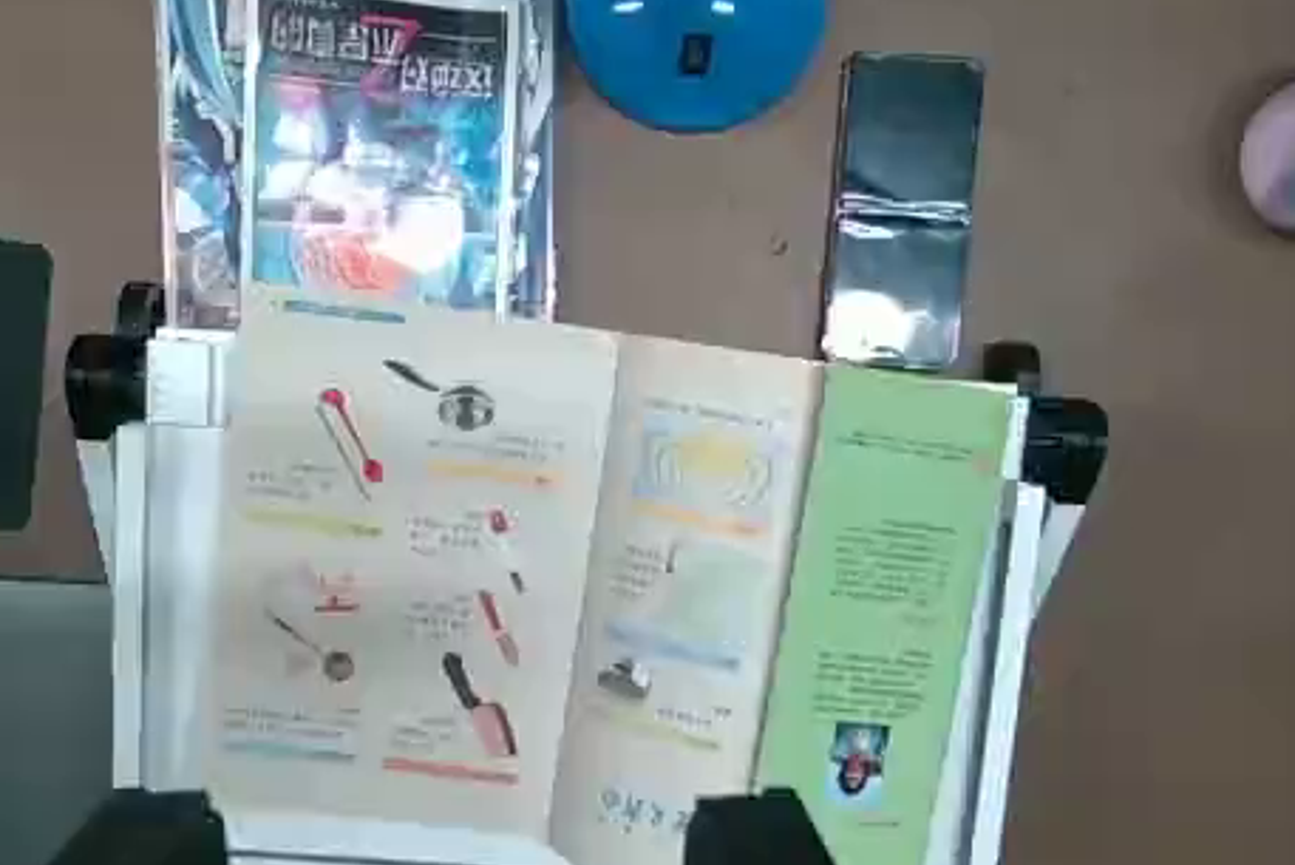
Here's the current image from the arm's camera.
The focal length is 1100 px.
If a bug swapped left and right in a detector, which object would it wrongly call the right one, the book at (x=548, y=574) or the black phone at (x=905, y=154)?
the book
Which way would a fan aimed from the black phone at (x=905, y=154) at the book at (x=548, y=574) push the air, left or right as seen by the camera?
left
